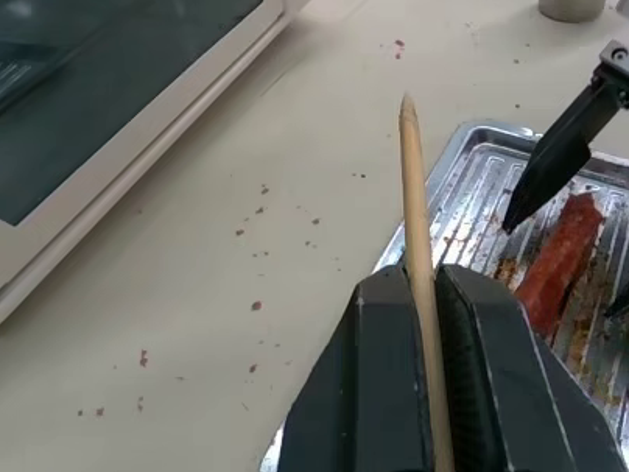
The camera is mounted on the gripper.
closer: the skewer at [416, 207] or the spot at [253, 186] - the skewer at [416, 207]
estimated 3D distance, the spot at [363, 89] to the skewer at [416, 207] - 27.5 centimetres
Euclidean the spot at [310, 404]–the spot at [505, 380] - 2.2 centimetres
